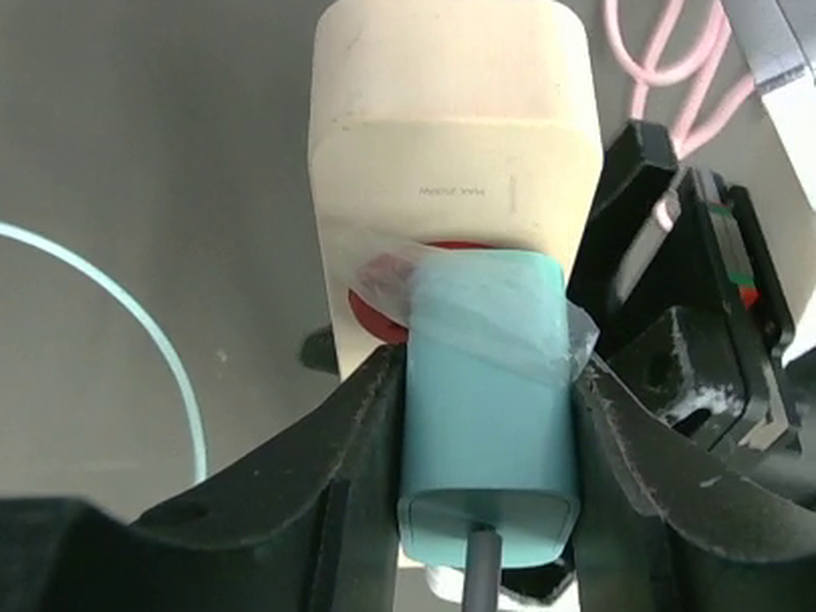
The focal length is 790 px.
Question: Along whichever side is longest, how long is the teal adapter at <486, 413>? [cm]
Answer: It comes to about 4.5 centimeters.

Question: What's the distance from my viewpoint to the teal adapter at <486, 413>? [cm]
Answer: About 12.2 centimeters.

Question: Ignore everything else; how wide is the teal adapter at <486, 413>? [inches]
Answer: Something like 1.0 inches.

